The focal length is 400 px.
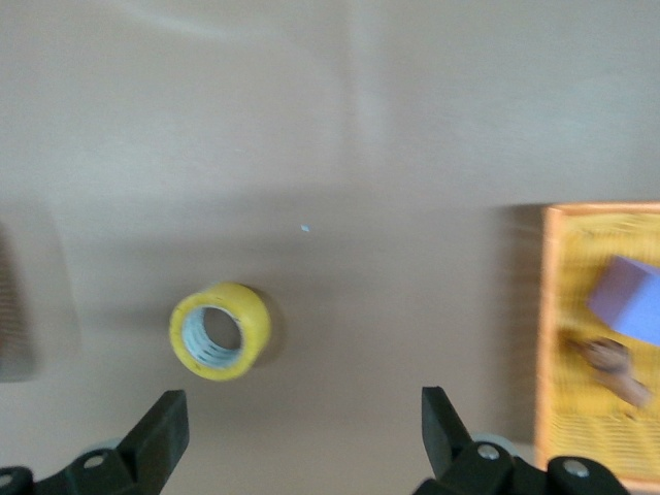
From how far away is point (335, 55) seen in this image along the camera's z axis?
424mm

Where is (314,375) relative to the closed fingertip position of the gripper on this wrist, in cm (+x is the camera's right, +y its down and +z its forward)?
(-1.2, 9.8, 33.2)

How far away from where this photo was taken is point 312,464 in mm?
518

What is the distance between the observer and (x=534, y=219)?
41.5 centimetres

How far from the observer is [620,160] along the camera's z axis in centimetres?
39.4

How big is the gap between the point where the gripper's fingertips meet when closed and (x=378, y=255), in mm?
303

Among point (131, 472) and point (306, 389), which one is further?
point (306, 389)

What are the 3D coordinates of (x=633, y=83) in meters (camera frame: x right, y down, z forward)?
(0.290, -0.160, 0.381)

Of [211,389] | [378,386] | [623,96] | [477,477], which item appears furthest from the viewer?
[211,389]

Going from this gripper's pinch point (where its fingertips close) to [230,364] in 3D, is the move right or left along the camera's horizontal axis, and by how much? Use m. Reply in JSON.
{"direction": "left", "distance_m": 0.102}

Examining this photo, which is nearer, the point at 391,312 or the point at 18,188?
the point at 391,312

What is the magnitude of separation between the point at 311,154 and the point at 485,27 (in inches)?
8.52

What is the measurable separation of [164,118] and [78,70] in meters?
0.121

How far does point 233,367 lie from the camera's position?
0.435 m

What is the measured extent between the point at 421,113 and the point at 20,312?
0.580 metres

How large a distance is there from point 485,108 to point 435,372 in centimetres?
29.7

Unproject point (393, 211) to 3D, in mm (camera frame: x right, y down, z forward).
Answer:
(67, -41, 443)

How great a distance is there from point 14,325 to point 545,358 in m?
0.660

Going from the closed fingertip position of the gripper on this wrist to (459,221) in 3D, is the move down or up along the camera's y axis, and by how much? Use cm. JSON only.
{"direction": "up", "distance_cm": 9.0}

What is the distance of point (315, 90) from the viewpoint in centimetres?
43.4

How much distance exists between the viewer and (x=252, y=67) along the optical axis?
438 millimetres

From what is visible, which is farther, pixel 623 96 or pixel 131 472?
pixel 623 96

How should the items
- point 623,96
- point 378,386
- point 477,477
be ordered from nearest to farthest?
point 477,477 → point 623,96 → point 378,386

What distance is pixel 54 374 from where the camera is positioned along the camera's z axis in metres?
0.552

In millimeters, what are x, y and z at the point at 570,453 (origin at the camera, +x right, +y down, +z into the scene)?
(249, 214, 413)

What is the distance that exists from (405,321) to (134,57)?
43.8 centimetres

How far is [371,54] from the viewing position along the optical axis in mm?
418
